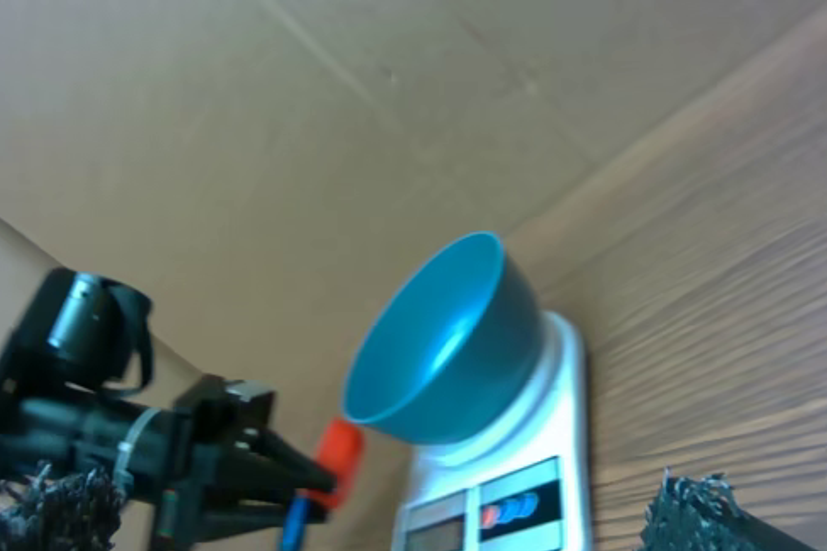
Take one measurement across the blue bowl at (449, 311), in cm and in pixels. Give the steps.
Real size ≈ 13.2 cm
Opposite edges: (381, 429), (519, 273)
Apparent size = √((519 - 381)² + (429 - 273)²) = 208 px
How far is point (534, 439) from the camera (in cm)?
34.4
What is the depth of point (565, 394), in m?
0.349
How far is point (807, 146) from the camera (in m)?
0.353
